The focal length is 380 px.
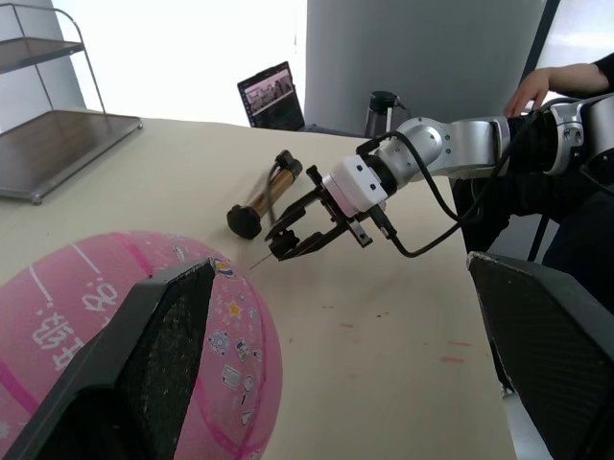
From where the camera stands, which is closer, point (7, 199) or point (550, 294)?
point (550, 294)

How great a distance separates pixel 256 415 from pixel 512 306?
133 millimetres

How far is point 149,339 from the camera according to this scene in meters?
0.07

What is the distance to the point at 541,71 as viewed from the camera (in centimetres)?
84.9

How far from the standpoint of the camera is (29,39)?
2.236ft

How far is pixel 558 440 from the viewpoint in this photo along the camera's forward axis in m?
0.07

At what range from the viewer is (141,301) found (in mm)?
70

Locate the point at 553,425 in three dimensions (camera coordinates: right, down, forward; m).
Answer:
(0.046, 0.037, 0.070)

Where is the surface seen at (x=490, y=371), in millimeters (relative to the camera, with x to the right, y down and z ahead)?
(158, 123, 324)

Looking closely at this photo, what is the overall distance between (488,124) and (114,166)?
1.832 ft

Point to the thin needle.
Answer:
(258, 260)

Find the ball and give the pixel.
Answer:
(144, 257)

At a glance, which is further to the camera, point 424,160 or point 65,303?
point 424,160

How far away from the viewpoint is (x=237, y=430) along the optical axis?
0.539ft

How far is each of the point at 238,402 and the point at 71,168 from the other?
56.4 centimetres

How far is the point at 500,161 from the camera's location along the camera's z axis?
1.185 ft

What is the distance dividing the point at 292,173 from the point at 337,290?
0.21 meters

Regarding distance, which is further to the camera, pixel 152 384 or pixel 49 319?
pixel 49 319

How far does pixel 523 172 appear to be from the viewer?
38.1 cm

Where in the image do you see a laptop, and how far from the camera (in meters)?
(269,95), 1.080 meters
